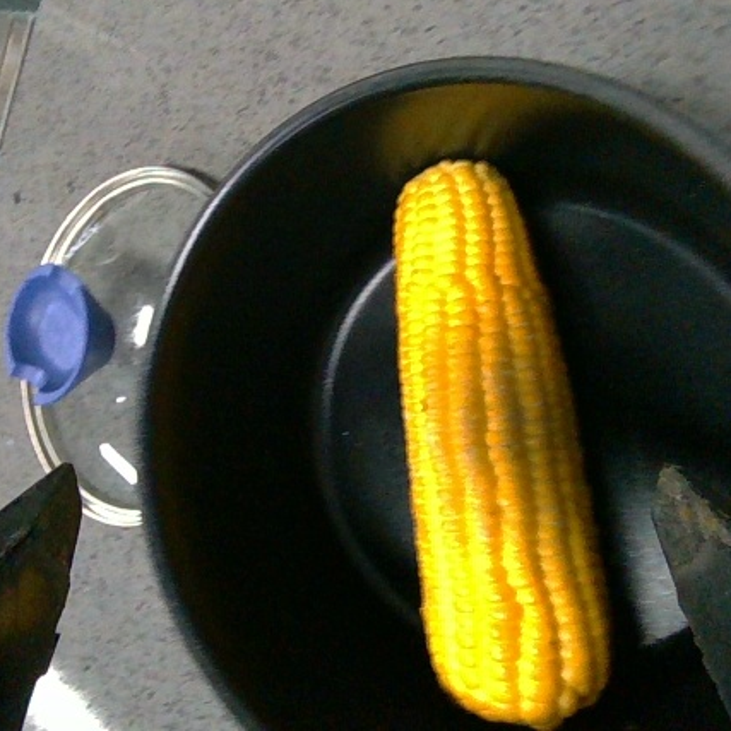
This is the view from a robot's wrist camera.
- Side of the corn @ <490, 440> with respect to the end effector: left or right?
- Pretty sure it's right.
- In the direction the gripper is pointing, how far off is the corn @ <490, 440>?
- It's 6.8 cm.
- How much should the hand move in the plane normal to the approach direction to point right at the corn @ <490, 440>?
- The gripper should go 4.4 cm to the right and 4.8 cm down.
